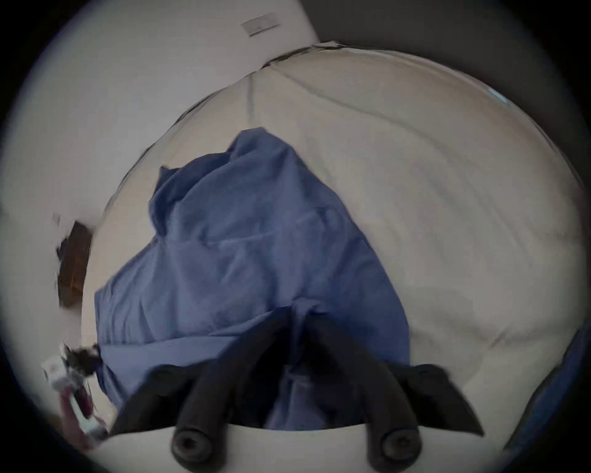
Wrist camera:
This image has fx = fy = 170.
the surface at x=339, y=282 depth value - 102 millimeters
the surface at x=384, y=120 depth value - 151 millimeters
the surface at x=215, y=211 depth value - 149 millimeters
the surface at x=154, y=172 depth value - 380 millimeters
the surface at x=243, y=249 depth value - 129 millimeters
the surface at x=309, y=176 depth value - 138 millimeters
